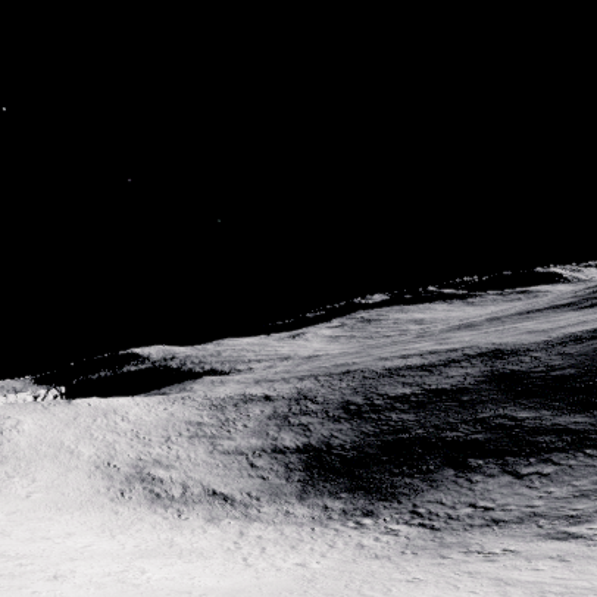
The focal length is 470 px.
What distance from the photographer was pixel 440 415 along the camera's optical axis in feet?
193

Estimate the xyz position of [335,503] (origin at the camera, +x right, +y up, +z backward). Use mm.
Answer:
(3529, -19953, -42681)

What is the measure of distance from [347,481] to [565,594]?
1312 inches

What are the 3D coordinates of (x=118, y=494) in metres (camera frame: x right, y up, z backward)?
(-18.82, -20.82, -45.68)

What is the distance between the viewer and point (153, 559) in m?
23.5

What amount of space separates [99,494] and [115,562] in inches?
1100

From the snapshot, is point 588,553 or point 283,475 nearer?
point 588,553

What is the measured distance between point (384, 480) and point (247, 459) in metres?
19.0

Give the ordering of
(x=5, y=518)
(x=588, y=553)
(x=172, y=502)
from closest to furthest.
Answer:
(x=588, y=553)
(x=5, y=518)
(x=172, y=502)

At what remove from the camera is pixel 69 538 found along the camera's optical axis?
28396mm

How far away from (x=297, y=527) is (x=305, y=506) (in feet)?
20.0

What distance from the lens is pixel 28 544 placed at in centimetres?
2270

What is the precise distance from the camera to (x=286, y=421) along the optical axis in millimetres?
70317

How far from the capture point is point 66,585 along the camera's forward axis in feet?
48.8

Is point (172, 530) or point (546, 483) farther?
point (172, 530)

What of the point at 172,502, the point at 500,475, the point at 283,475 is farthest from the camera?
the point at 283,475

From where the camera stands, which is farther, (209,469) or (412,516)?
(209,469)

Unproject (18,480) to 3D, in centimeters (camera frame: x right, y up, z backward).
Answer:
(-2895, -1907, -4494)

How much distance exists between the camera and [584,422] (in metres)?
44.5

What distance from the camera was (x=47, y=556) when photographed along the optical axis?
19523 mm

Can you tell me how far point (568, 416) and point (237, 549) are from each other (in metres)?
35.9

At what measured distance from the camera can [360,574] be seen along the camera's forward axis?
23.1 m

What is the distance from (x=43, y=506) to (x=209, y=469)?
1897cm
